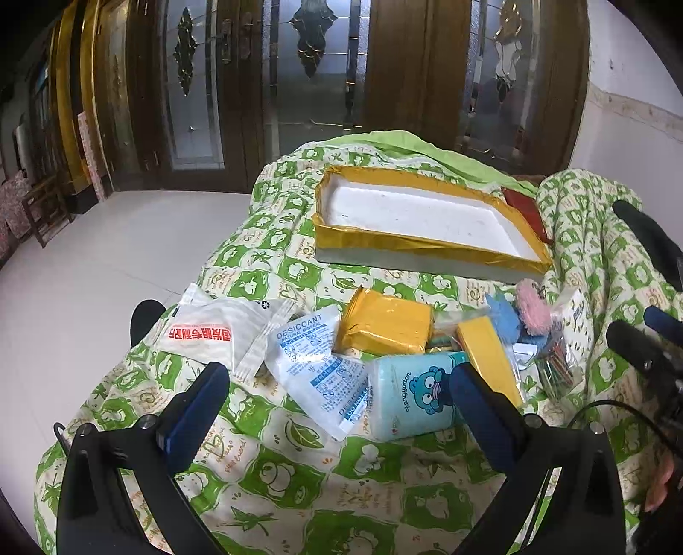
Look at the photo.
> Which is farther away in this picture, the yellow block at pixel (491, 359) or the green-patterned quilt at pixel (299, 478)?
The yellow block
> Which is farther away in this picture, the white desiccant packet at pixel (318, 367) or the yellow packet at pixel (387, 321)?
The yellow packet
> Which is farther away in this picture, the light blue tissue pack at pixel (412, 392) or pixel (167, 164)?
Pixel (167, 164)
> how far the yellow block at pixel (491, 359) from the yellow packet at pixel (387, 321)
8.8 cm
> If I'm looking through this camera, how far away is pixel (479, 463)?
13.7 cm
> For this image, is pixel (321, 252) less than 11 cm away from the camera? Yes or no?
No
